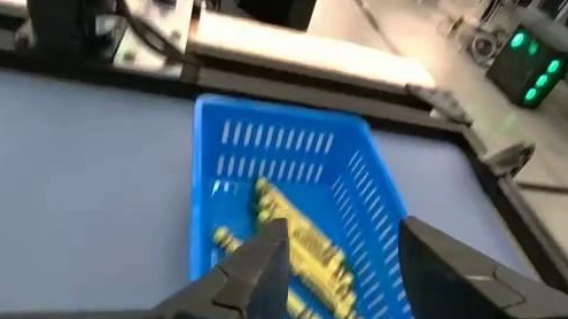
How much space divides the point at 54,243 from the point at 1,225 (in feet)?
0.092

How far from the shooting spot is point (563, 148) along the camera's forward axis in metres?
2.349

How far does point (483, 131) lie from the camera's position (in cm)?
222.8

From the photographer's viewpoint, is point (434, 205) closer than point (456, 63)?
Yes

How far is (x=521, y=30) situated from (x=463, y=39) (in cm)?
68.3

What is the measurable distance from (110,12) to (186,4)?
0.133 m

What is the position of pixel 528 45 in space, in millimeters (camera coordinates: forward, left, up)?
(2707, -1820, 851)

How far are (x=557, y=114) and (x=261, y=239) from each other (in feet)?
11.320

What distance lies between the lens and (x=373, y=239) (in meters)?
0.213

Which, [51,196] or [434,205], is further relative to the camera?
[434,205]

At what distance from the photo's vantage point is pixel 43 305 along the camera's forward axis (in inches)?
6.79

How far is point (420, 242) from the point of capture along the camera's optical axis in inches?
3.38

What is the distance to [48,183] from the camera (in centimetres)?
22.4

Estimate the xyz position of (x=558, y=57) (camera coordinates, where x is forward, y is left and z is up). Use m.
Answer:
(2.510, -1.907, 0.708)

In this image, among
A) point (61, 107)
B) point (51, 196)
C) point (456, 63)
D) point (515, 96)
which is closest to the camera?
point (51, 196)

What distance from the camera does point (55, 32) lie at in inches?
11.20

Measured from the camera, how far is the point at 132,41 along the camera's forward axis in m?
0.322

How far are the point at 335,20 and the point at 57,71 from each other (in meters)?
2.873

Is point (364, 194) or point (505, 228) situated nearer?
point (364, 194)

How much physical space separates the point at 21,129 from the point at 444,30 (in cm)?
396.5

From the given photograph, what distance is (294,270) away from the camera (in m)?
0.211

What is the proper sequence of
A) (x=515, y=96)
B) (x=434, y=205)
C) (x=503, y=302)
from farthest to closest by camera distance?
(x=515, y=96), (x=434, y=205), (x=503, y=302)

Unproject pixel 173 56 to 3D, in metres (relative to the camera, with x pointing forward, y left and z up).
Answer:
(0.319, 0.090, 0.084)
